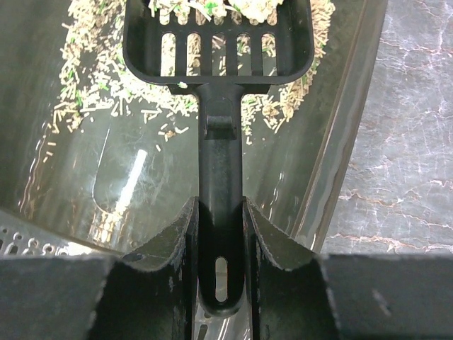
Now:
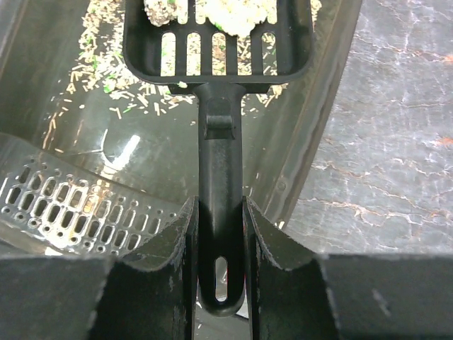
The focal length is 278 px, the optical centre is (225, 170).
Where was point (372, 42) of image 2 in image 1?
[398, 45]
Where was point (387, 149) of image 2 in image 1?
[423, 170]
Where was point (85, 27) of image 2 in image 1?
[65, 60]
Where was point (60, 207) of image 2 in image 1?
hidden
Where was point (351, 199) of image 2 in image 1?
[382, 232]
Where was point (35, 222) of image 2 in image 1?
hidden
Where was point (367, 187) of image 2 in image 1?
[401, 216]
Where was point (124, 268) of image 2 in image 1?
on the gripper
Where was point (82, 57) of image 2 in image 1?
[64, 93]
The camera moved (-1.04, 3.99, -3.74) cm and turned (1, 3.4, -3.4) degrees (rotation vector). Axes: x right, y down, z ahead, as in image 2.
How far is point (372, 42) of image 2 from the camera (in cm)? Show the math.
Same point in image 1: (398, 45)
Lens distortion: small
Corrected for the turn = (398, 45) rotated by (-1, -3.4, 3.4) degrees = (381, 65)
Disparity in y = 65 - 42 = 23 px
Pixels from centre = 65 - 170 = -105 px
Depth = (focal length × move down - pixels from centre × move ahead) / disparity = (278 × 3.99 - (-105) × (-3.74)) / 23 = (1109.22 - 392.7) / 23 = 716.52 / 23 = 31.2 cm
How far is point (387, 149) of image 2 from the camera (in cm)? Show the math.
Same point in image 1: (423, 170)
Lens distortion: small
Corrected for the turn = (423, 170) rotated by (-1, -3.4, 3.4) degrees = (399, 186)
Disparity in y = 186 - 149 = 37 px
Pixels from centre = 186 - 170 = 16 px
Depth = (focal length × move down - pixels from centre × move ahead) / disparity = (278 × 3.99 - 16 × (-3.74)) / 37 = (1109.22 - (-59.84)) / 37 = 1169.06 / 37 = 31.6 cm
